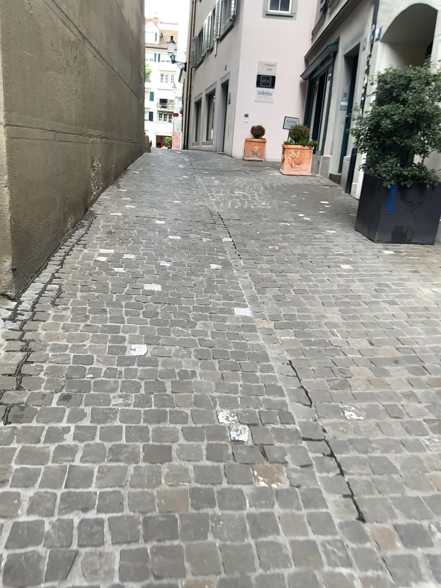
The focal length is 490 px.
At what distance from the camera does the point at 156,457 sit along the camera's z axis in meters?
1.78

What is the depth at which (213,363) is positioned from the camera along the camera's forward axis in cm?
246

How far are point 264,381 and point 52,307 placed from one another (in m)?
1.29

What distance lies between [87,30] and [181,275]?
9.93 ft

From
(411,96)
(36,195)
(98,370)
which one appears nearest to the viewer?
(98,370)

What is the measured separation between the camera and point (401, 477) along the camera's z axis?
5.94ft

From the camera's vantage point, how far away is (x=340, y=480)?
179 cm

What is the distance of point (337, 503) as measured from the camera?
5.54 feet

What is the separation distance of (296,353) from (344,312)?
2.21 feet

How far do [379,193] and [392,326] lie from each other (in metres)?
2.20

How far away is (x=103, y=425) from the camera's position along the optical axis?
1902mm

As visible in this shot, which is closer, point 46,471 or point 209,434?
point 46,471

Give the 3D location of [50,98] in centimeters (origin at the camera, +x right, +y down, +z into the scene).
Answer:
(-119, -133, 345)

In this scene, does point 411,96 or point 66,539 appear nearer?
point 66,539

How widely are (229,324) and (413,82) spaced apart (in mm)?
2892

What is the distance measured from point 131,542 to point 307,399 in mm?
1077

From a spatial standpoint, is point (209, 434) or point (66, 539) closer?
point (66, 539)

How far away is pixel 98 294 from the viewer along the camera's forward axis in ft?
10.0

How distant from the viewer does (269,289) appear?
137 inches

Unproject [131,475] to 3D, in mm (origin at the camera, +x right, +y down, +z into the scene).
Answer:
(-305, 647, 1681)

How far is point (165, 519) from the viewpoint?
1.52m

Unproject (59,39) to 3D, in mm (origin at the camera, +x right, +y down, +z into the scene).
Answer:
(-1223, -1900, 3732)

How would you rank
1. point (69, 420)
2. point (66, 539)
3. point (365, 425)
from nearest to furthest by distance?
point (66, 539) → point (69, 420) → point (365, 425)
